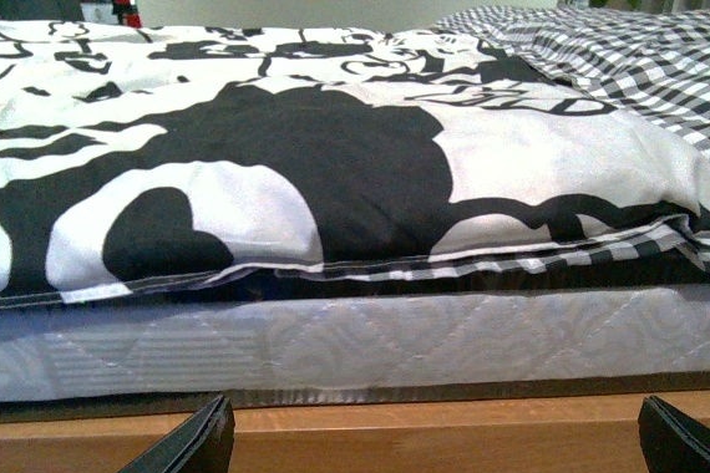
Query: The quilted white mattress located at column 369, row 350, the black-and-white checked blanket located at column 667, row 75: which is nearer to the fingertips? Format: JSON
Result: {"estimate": "quilted white mattress"}
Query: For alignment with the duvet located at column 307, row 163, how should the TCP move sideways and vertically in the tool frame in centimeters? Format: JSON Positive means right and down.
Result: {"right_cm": -4.8, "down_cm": -1.1}
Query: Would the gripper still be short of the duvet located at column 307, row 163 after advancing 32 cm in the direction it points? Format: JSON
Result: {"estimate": false}
